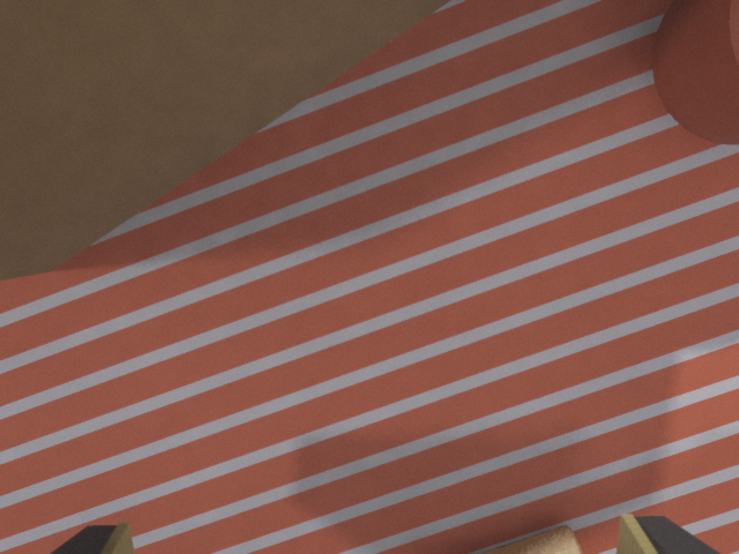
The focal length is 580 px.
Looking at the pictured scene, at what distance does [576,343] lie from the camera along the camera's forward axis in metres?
0.13

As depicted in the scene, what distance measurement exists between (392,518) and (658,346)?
0.231 ft

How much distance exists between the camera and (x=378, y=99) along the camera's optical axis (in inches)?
4.77

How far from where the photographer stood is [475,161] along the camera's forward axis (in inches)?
4.82

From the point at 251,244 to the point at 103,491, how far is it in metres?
0.07

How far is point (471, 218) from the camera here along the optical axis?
0.406 ft

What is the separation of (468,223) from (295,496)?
7.3 centimetres

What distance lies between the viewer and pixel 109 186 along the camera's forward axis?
0.313ft

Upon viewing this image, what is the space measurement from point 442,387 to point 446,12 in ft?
0.26

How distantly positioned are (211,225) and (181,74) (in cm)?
5.5

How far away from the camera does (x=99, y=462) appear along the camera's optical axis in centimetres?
13.0

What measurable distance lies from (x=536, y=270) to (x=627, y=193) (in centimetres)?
2.5

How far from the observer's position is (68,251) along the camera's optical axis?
11.8cm

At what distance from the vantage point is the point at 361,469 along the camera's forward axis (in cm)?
13.0

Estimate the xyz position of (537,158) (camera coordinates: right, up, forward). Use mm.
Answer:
(35, 25, 122)

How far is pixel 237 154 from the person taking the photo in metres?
0.12

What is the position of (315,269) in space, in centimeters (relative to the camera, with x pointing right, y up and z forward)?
(-1.2, 0.2, 12.5)

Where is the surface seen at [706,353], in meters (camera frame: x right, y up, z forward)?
(0.073, -0.017, 0.127)
